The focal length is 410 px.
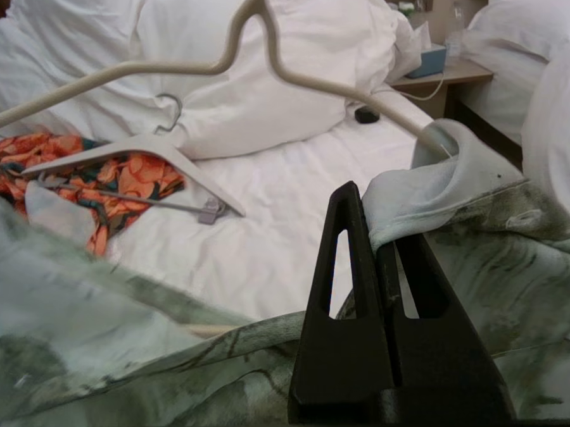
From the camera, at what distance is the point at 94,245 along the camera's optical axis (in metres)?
0.674

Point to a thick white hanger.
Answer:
(134, 144)

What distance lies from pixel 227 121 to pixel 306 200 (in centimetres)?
24.7

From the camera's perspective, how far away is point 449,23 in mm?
1646

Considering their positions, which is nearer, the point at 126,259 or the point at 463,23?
the point at 126,259

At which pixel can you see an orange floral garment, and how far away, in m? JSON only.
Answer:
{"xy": [80, 176], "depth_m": 0.825}

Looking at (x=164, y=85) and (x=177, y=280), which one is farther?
(x=164, y=85)

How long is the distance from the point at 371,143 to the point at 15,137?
781mm

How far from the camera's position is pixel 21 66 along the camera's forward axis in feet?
3.102

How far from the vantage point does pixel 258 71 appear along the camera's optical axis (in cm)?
83.2

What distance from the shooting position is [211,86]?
83.4cm

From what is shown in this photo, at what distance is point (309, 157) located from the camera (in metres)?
0.870

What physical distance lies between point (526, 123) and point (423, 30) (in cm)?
56.1

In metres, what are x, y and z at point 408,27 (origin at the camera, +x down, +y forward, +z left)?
(-0.526, 1.110, -0.347)

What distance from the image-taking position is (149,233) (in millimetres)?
706

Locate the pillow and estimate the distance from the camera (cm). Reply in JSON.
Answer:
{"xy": [112, 49], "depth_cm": 84.5}

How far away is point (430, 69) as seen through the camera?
142.8cm

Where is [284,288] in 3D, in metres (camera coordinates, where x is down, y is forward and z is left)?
(0.102, 0.564, 0.000)

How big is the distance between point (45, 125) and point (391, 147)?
747 millimetres

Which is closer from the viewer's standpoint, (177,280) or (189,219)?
(177,280)
